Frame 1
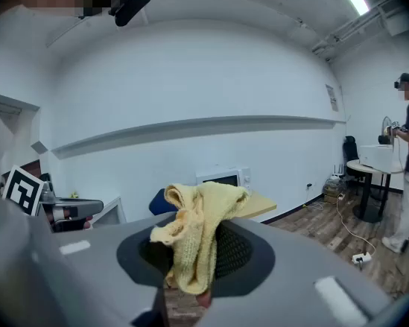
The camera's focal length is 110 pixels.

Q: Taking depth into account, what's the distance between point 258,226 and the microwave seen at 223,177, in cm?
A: Roughly 77.4 cm in a straight line.
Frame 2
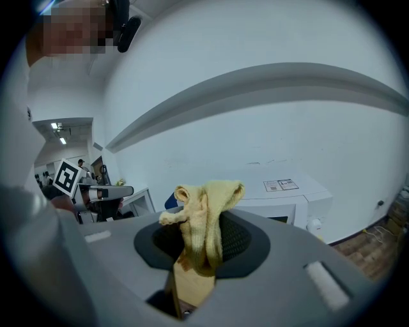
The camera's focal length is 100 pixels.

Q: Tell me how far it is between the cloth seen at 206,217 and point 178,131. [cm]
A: Roughly 76.4 cm.
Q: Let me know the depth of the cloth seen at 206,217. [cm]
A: Approximately 7.8 cm.
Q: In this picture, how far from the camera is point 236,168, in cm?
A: Close to 61.0 cm.
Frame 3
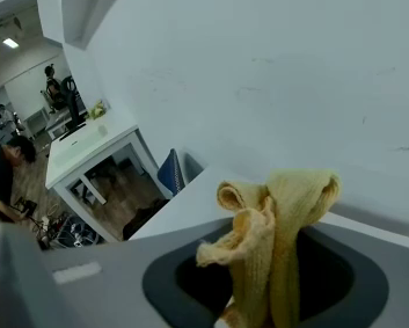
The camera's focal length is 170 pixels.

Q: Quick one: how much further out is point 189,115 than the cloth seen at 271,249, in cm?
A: About 39.4 cm further away.
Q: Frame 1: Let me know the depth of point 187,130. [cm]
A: 119.1 cm from the camera.
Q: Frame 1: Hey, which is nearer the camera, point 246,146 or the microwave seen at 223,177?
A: I'd say the microwave seen at 223,177.
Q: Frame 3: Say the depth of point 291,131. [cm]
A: 24.9 cm or so.
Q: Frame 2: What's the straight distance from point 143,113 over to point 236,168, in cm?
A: Around 82.7 cm, point to point.
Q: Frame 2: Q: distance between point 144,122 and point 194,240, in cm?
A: Around 108.7 cm, point to point.
